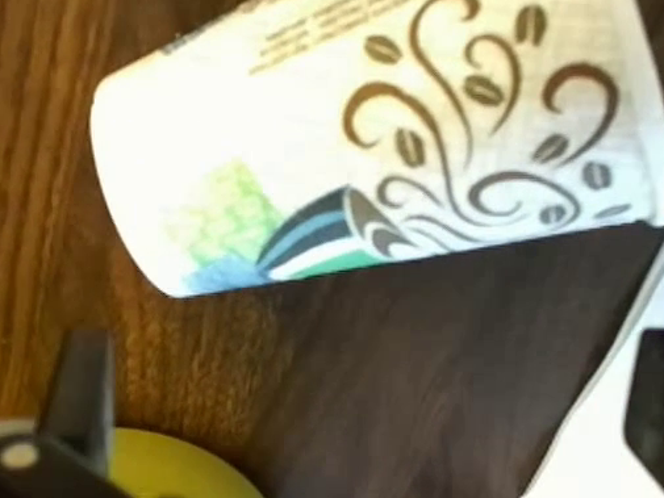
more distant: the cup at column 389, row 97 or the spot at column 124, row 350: The spot at column 124, row 350.
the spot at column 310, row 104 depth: 19.8 cm.
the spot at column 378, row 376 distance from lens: 32.7 cm.
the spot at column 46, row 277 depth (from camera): 29.4 cm.
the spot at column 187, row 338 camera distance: 31.2 cm.
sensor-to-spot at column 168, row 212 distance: 21.1 cm.
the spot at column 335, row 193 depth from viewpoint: 20.3 cm.
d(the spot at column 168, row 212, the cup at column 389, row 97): 5.4 cm.
